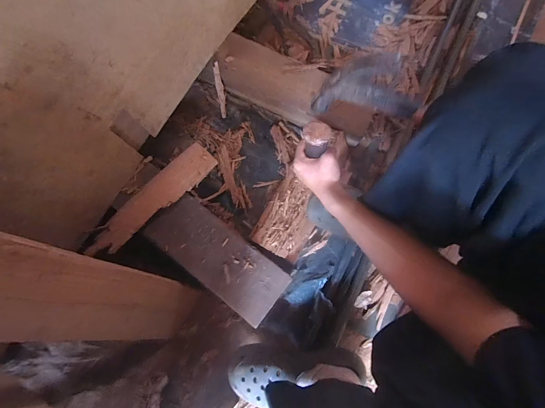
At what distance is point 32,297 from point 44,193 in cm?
17.7

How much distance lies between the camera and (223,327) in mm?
590

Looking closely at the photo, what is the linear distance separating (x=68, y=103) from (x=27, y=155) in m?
0.09

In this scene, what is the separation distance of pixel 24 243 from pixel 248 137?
0.45 meters

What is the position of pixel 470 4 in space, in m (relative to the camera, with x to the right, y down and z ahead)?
(0.529, -0.531, 0.728)

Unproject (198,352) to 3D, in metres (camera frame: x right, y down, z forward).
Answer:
(-0.158, 0.317, 0.583)

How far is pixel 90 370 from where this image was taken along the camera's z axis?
1.787 feet

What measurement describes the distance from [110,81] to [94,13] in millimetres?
94

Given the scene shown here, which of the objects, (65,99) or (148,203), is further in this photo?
(148,203)

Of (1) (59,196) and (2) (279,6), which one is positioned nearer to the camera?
(1) (59,196)

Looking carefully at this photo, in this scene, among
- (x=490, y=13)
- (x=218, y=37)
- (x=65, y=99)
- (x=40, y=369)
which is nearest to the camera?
(x=65, y=99)

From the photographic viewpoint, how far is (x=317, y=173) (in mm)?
449

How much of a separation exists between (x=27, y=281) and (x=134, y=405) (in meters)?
0.37

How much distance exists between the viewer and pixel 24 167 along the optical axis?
384 mm

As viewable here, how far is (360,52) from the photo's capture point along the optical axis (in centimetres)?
71.5

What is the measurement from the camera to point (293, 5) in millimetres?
755

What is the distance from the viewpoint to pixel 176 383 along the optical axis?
1.834ft

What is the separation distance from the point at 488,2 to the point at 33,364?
4.358 feet

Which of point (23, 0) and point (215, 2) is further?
point (215, 2)

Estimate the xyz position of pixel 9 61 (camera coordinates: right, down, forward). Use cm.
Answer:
(-30.4, -16.5, 31.6)

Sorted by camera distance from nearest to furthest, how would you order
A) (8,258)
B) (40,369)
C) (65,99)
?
1. (8,258)
2. (65,99)
3. (40,369)

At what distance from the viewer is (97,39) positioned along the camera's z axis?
1.271 ft

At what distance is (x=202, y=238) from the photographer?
1.765 ft
